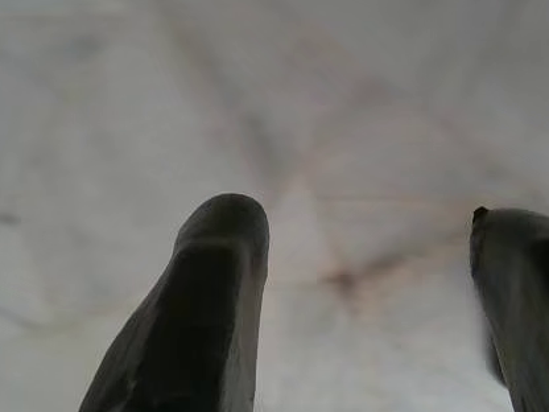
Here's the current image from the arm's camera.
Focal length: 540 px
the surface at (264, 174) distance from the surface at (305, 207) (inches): 3.0
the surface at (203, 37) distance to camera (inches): 31.4
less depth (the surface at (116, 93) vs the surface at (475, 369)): surface at (475, 369)
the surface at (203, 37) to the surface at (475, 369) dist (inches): 23.1
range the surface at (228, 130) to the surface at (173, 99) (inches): 4.1
